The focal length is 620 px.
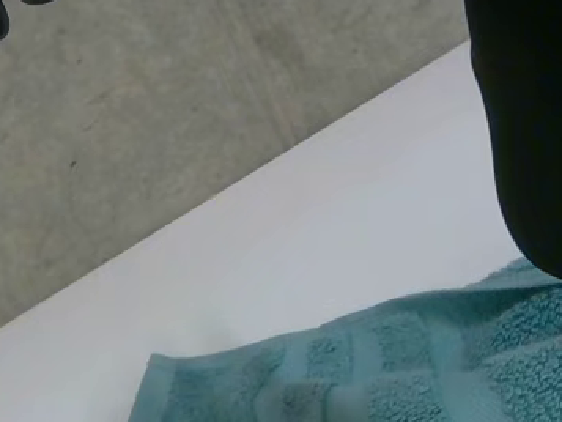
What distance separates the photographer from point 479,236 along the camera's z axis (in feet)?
1.196

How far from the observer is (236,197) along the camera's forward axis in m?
0.596

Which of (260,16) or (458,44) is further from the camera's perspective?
(458,44)

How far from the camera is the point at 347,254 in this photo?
1.355 feet

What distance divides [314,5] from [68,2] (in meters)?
0.251

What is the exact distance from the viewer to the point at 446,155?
469 millimetres

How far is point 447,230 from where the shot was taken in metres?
0.383

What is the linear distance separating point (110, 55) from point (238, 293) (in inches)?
10.84

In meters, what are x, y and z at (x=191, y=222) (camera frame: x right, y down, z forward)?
(-0.087, 0.011, 0.590)

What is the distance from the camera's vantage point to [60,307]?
21.56 inches

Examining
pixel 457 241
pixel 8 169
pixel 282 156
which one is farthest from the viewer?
pixel 282 156

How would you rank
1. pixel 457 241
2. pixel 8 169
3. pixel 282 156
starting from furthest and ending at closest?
pixel 282 156
pixel 8 169
pixel 457 241

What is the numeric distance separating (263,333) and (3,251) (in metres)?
0.309

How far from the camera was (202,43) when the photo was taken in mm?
599

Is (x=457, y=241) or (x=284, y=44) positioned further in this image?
(x=284, y=44)

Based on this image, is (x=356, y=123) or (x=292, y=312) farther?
(x=356, y=123)

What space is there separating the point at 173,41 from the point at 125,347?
0.301 metres

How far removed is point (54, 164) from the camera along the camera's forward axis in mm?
562

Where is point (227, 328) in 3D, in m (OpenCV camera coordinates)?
(-0.035, 0.075, 0.400)

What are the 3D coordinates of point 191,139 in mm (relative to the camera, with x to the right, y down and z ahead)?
(-91, -72, 614)

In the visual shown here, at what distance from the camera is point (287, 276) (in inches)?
16.66

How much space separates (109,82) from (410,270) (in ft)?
1.142

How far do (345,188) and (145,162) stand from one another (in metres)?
0.210
